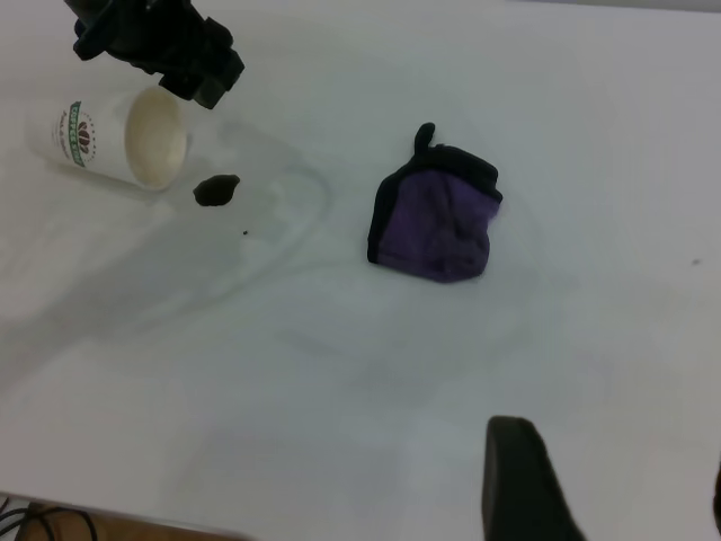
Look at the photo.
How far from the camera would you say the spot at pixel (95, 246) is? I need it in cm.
59.0cm.
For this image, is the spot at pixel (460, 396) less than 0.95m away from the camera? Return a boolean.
true
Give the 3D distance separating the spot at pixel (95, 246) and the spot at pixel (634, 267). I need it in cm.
It's about 44.7cm.
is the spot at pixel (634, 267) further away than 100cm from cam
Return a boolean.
false
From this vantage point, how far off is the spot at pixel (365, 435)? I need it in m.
I'd say 0.485m.
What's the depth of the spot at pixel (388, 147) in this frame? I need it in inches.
It's about 24.9in away.
